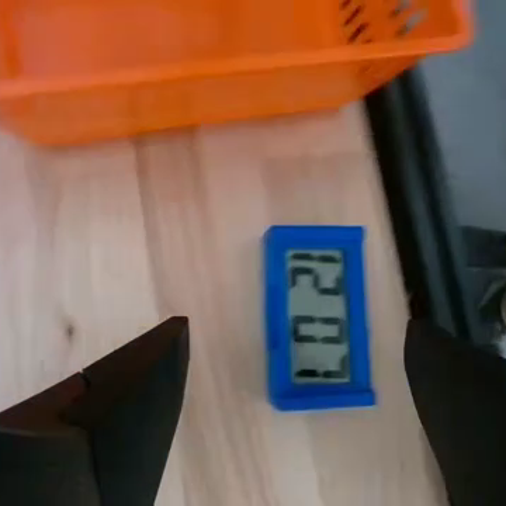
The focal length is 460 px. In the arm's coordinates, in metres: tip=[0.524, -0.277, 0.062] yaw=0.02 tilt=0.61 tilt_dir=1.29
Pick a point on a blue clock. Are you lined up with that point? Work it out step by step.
Blue clock: pixel (319, 315)
Going straight down, the gripper lands at: (246, 347)
Gap right in the image ≈ 0.025 m
Gap up in the image ≈ 0.010 m
Image right, in the arm's axes = (cos(yaw), sin(yaw)) = (cos(0.02), sin(0.02)) = (1.000, 0.020)
Image up, in the arm's axes = (-sin(yaw), cos(yaw)) = (-0.020, 1.000)
Move = gap right × image right + gap up × image up = 0.025 × (1.000, 0.020) + 0.010 × (-0.020, 1.000) = (0.025, 0.011) m
Target = tip + move = (0.524, -0.277) + (0.025, 0.011) = (0.549, -0.266) m
Length of the move = √(0.025² + 0.011²) = 0.027 m
Lined up (within 0.02 m)? 0.027 ≥ 0.02, so no
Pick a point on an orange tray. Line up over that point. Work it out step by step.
Orange tray: pixel (151, 70)
Going straight down, the gripper lands at: (246, 347)
Gap right in the image ≈ -0.038 m
Gap up in the image ≈ 0.070 m
Image right, in the arm's axes = (cos(yaw), sin(yaw)) = (cos(0.02), sin(0.02)) = (1.000, 0.020)
Image up, in the arm's axes = (-sin(yaw), cos(yaw)) = (-0.020, 1.000)
Move = gap right × image right + gap up × image up = -0.038 × (1.000, 0.020) + 0.070 × (-0.020, 1.000) = (-0.039, 0.069) m
Target = tip + move = (0.524, -0.277) + (-0.039, 0.069) = (0.485, -0.208) m
Length of the move = √((-0.039)² + 0.069²) = 0.079 m
Lined up before moving (within 0.02 m)? 0.079 ≥ 0.02, so no
